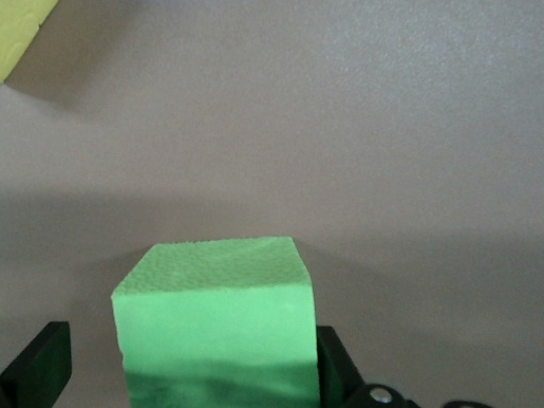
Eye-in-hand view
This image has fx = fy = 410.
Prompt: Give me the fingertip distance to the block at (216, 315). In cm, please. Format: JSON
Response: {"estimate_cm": 5.6}

